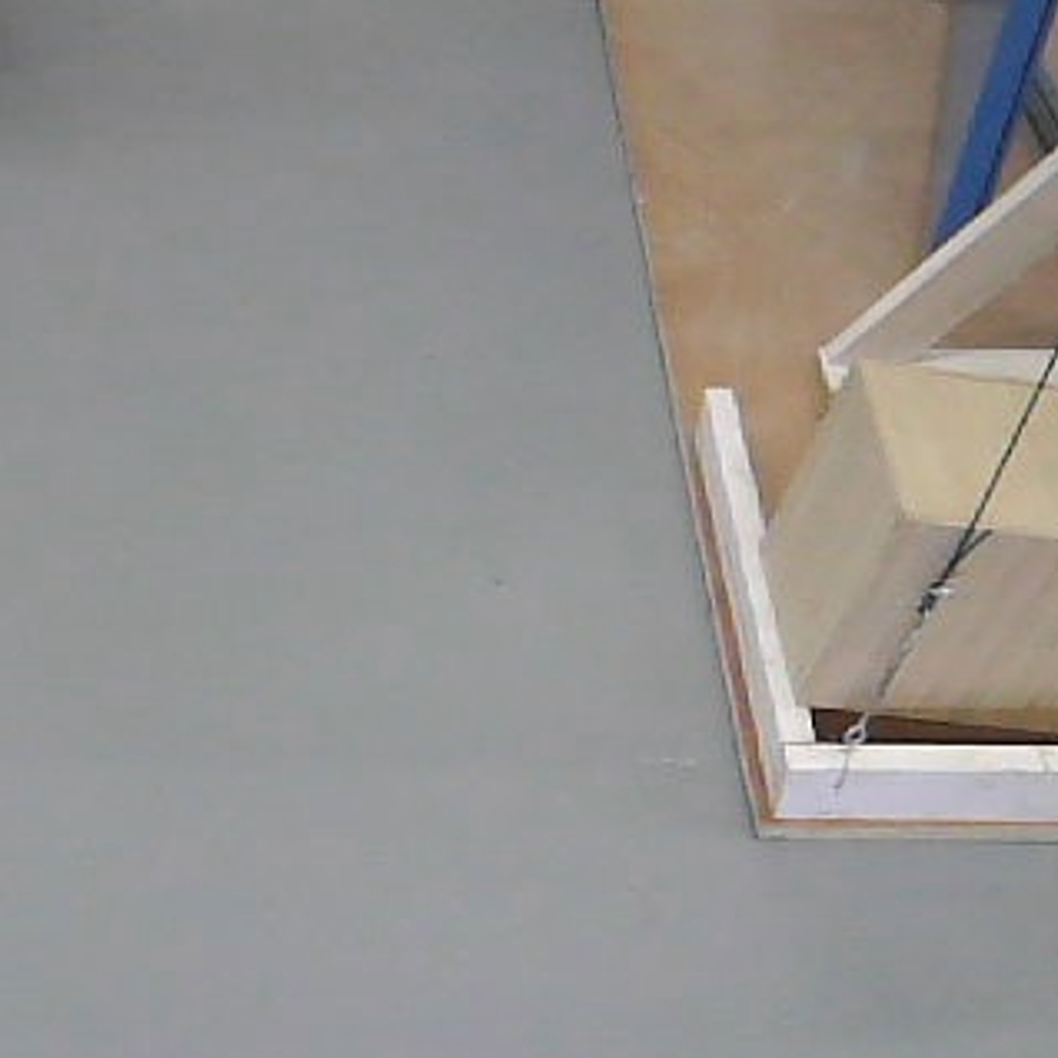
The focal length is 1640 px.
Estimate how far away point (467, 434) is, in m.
1.946
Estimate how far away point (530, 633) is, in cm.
172.8
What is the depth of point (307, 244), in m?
2.166
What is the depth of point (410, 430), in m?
1.969
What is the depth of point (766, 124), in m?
2.340
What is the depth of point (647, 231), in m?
2.177
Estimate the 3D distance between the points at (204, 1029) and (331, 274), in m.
1.101
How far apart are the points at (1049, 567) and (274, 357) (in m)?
0.981
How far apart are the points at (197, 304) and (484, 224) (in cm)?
40.0
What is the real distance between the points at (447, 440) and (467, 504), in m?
0.123
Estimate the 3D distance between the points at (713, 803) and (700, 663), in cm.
18.1
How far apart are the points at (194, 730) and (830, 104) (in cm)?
140.1
